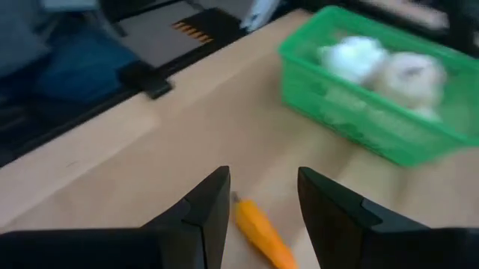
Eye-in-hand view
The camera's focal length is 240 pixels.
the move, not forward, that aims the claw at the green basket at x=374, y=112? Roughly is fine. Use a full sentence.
Centering the claw on the green basket at x=374, y=112 means moving it 88 millimetres to the right and 9 millimetres up.
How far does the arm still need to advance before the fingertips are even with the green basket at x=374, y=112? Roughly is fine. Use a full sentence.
The forward distance from the fingertips along the gripper's axis to the green basket at x=374, y=112 is 77 millimetres.
